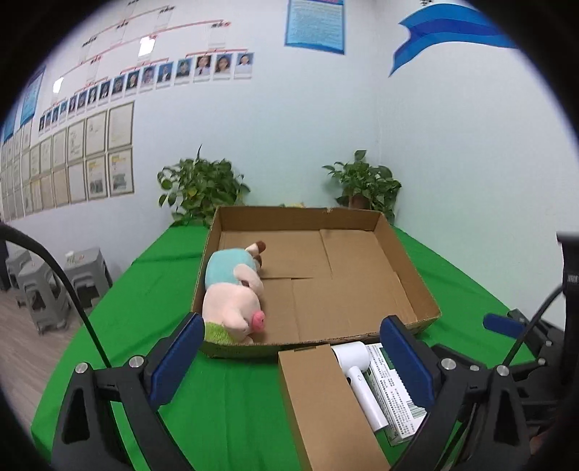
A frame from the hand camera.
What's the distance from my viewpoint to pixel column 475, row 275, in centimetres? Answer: 58.8
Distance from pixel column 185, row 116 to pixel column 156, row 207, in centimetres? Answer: 59.9
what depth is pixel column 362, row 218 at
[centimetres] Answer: 58.5
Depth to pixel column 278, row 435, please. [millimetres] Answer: 207
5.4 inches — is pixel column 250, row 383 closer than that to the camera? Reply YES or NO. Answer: NO
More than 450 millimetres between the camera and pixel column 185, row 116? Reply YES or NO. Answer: YES
